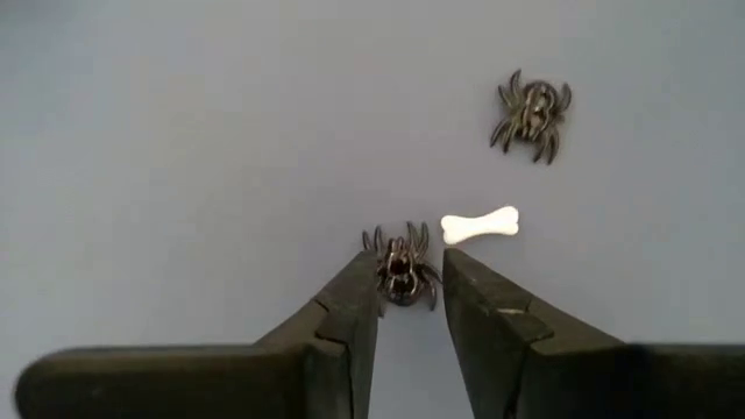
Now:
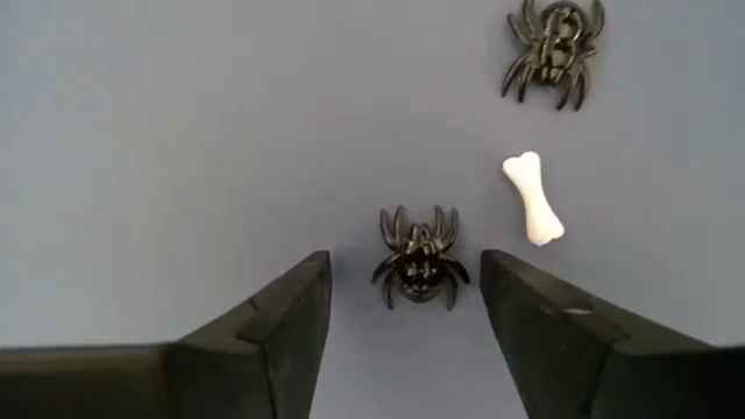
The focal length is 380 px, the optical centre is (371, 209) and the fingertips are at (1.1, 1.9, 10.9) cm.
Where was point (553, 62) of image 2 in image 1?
[531, 124]
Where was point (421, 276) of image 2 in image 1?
[402, 283]
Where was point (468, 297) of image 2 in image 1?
[440, 299]
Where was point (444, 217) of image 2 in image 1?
[415, 229]
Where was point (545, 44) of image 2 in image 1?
[525, 111]
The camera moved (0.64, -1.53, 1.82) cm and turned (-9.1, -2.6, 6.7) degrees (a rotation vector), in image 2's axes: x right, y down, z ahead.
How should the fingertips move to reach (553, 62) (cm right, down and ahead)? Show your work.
Same point in image 1: (531, 124)
Lens distortion: small
Corrected for the turn = (531, 124) rotated by (9.1, 2.6, -6.7) degrees = (546, 34)
Parallax in y = 34 - 62 = -28 px
Pixels from centre = 34 - 209 = -175 px
Depth = (focal length * move down - pixels from centre * move ahead) / parallax = (380 * (-1.53) - (-175) * 1.82) / (-28) = (-581.4 - (-318.5)) / (-28) = -262.9 / (-28) = 9.4 cm
Right of the camera = (x - centre x) * depth / focal length = (553 - 371) * 9.4 / 380 = 4.5 cm
Down from the camera = (y - centre y) * depth / focal length = (62 - 209) * 9.4 / 380 = -3.6 cm
Offset = (right, down, depth) - fingertips = (4.5, -3.6, 9.4) - (1.1, 1.9, 10.9) = (3.4, -5.5, -1.5) cm
Would closing now pinch that exact spot? no
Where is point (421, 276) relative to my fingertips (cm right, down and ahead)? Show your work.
Same point in image 1: (402, 283)
Lens distortion: small
Corrected for the turn = (402, 283) rotated by (9.1, 2.6, -6.7) degrees = (424, 217)
Parallax in y = 217 - 276 = -59 px
Pixels from centre = 217 - 209 = 8 px
Depth = (focal length * move down - pixels from centre * move ahead) / parallax = (380 * (-1.53) - 8 * 1.82) / (-59) = (-581.4 - 14.56) / (-59) = -595.96 / (-59) = 10.1 cm
Right of the camera = (x - centre x) * depth / focal length = (421 - 371) * 10.1 / 380 = 1.3 cm
Down from the camera = (y - centre y) * depth / focal length = (276 - 209) * 10.1 / 380 = 1.8 cm
Offset = (right, down, depth) - fingertips = (1.3, 1.8, 10.1) - (1.1, 1.9, 10.9) = (0.2, -0.1, -0.8) cm
Would closing now pinch that exact spot? yes
